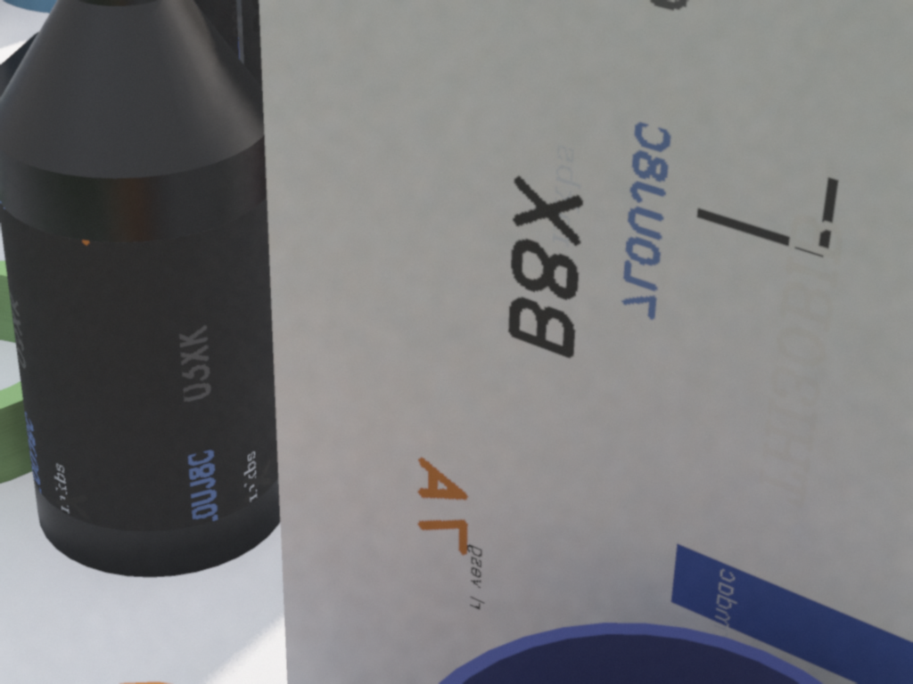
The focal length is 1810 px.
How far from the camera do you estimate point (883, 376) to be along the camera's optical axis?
0.937 feet

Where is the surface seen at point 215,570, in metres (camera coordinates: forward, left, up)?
(0.470, 0.063, -0.059)

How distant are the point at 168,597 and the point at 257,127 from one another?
123mm

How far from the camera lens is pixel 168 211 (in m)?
0.41

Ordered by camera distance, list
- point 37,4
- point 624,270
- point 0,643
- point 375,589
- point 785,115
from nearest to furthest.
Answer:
point 785,115, point 624,270, point 375,589, point 0,643, point 37,4

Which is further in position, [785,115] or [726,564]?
[726,564]

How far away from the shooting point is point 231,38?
670 mm

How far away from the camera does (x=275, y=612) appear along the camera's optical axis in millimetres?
456

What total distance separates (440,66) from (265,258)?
0.14 m

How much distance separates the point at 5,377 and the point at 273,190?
0.23m

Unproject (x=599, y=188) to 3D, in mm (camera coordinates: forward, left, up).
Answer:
(303, -24, 26)

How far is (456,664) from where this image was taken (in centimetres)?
37.8

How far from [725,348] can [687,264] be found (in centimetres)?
1.6

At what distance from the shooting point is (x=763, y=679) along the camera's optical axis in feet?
0.99

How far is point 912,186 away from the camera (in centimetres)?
26.8

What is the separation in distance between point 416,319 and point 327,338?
0.082 feet

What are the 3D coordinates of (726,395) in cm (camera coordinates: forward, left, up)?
(30.6, -4.6, -0.9)

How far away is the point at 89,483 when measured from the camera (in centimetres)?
45.4

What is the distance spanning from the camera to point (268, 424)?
1.531 ft

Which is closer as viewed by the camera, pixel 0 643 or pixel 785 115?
pixel 785 115

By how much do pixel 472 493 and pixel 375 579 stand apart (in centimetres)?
4.0

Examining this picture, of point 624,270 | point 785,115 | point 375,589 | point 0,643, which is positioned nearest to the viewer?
point 785,115
